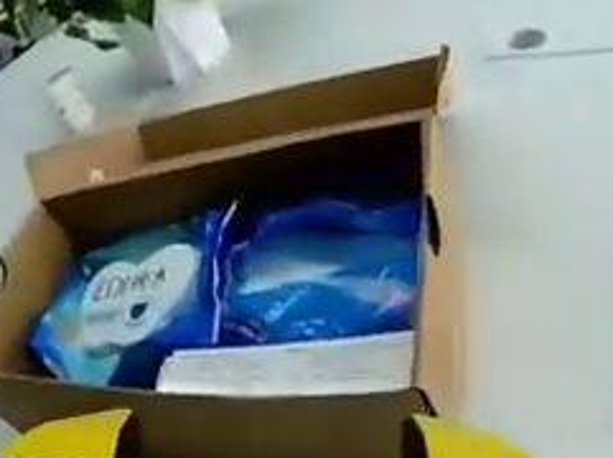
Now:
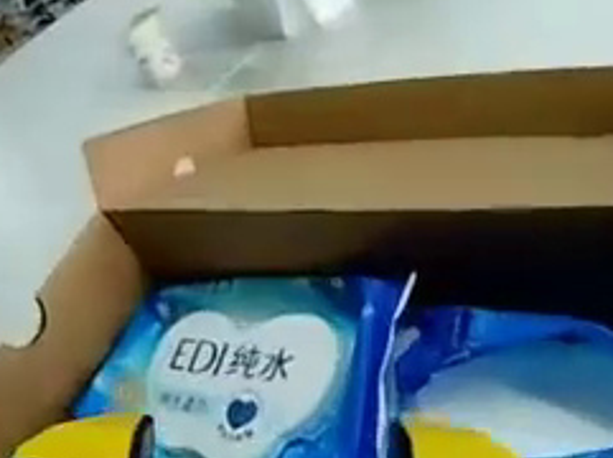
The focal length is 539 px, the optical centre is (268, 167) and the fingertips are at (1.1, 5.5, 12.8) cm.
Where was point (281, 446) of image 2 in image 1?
[164, 320]
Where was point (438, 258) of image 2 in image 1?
[252, 191]
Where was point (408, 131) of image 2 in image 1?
[256, 134]
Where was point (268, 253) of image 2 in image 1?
[150, 212]
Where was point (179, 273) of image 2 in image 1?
[94, 241]
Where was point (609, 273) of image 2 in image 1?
[356, 179]
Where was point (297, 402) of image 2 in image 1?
[172, 293]
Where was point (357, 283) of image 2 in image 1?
[203, 215]
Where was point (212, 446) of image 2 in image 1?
[122, 334]
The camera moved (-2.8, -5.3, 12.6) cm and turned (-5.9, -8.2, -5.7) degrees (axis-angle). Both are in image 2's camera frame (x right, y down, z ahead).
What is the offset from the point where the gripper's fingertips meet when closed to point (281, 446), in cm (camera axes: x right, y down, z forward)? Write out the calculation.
Same point in image 1: (164, 320)
Lens distortion: too large to triangulate
Estimated depth ~ 18.1 cm
Right of the camera ~ 0.5 cm
Down from the camera ~ 10.3 cm
From the fingertips = (right, down, depth) - fingertips = (0.5, 10.3, 18.1) - (1.1, 5.5, 12.8) = (-0.6, 4.8, 5.3) cm
Would the fingertips close on that exact spot? no
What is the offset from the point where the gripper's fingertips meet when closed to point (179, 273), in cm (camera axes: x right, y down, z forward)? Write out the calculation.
Same point in image 1: (94, 241)
Lens distortion: small
With the camera's turn undone = (94, 241) rotated by (5.9, 8.2, 5.7) degrees = (173, 170)
Shift in y = 170 - 273 = -103 px
Pixels from centre = 170 - 167 = 3 px
Depth = (focal length * move down - pixels from centre * move ahead) / shift = (539 * (-5.3) - 3 * 12.6) / (-103) = (-2856.7 - 37.8) / (-103) = -2894.5 / (-103) = 28.1 cm
Right of the camera ~ -4.8 cm
Down from the camera ~ 5.7 cm
From the fingertips = (right, down, depth) - fingertips = (-4.8, 5.7, 28.1) - (1.1, 5.5, 12.8) = (-5.9, 0.2, 15.3) cm
Would the fingertips close on that exact spot? no
